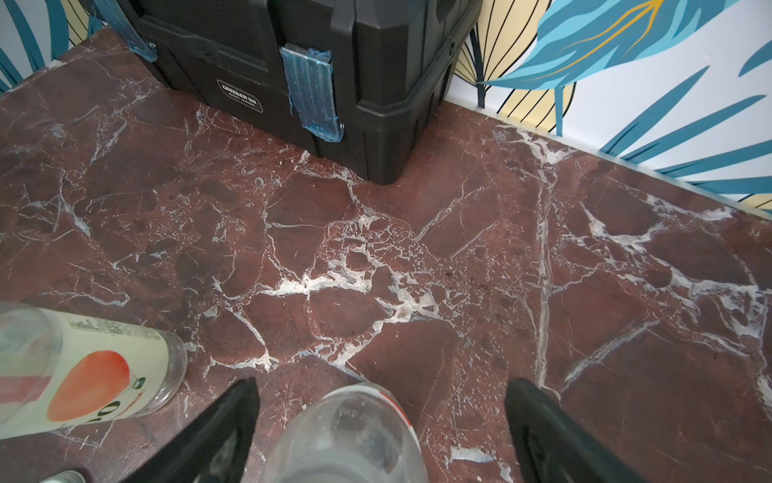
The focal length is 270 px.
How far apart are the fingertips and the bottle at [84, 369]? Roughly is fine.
Estimated at 19 cm.
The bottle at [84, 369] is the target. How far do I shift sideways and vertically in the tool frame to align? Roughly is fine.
Move the gripper 18 cm left and 5 cm down.
